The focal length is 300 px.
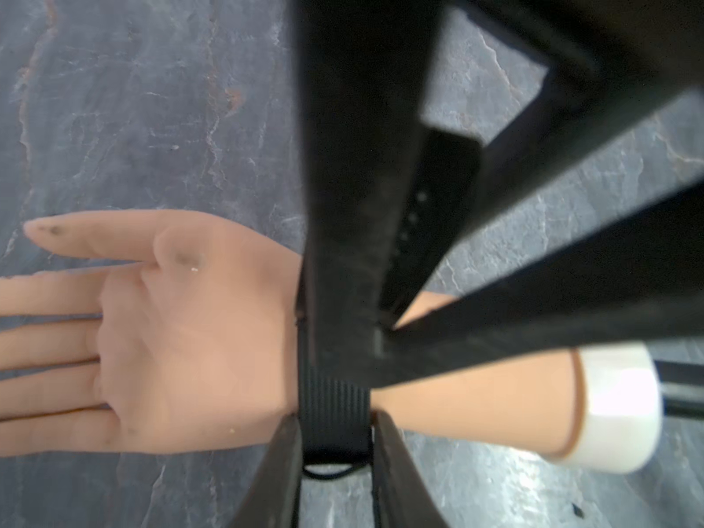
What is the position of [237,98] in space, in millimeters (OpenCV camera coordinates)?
(-75, -100, 185)

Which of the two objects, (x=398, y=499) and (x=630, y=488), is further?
(x=630, y=488)

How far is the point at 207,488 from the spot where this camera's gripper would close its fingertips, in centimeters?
8.2

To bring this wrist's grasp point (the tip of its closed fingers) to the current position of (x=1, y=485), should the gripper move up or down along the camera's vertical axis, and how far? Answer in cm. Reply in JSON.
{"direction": "down", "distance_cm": 4.7}

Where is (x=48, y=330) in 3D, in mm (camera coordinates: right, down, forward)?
(-119, 24, 107)

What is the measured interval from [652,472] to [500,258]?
106mm

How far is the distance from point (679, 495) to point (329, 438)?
6.38 inches

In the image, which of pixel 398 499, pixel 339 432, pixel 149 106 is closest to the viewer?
pixel 398 499

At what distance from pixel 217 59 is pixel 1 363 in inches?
7.59

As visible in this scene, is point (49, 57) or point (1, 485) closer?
point (1, 485)

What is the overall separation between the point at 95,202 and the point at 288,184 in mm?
115

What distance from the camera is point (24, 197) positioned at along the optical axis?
162mm

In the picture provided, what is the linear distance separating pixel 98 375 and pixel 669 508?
0.241 metres

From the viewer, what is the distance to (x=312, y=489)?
0.434 ft

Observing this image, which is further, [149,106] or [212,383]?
[149,106]

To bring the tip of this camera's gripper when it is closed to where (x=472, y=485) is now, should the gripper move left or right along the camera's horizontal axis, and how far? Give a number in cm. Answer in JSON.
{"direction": "right", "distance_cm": 6.0}

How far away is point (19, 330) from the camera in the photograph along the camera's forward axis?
106 mm

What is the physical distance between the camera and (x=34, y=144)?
0.561 ft

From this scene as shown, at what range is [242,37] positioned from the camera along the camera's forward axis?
198mm

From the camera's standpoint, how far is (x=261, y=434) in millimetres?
96

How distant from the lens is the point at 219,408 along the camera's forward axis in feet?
0.311

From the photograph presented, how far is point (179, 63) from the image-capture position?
19.1 cm

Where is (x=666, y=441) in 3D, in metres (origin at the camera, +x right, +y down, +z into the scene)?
(0.140, 0.075, 0.146)

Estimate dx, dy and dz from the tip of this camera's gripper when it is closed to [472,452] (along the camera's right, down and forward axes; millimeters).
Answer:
(62, 31, 45)

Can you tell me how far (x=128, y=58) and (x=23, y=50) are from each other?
0.258 ft

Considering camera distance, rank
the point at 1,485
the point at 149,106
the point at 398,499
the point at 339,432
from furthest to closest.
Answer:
the point at 149,106, the point at 1,485, the point at 339,432, the point at 398,499

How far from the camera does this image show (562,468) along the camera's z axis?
0.140 meters
